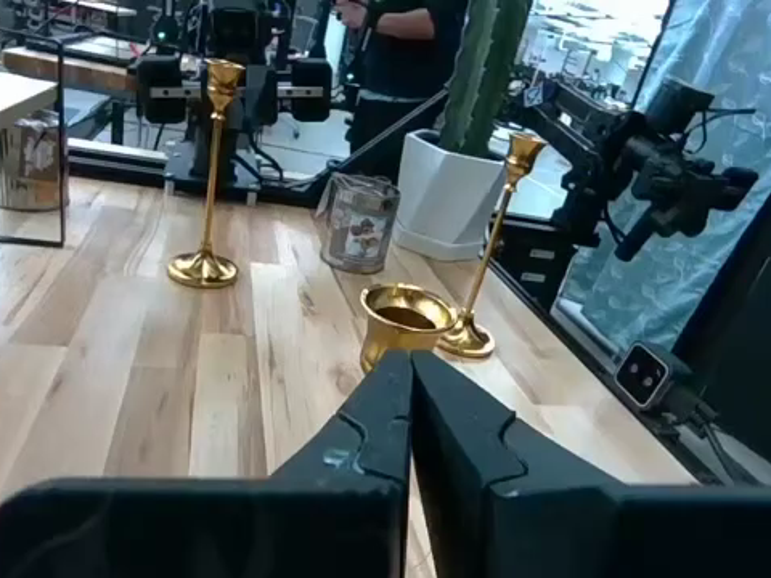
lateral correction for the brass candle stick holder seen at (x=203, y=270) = left
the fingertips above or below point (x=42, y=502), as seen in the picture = above
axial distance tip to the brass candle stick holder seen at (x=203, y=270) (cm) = 38.0
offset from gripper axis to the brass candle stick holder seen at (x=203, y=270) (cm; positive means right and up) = -16.7, -9.3
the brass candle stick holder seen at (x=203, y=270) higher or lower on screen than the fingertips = higher
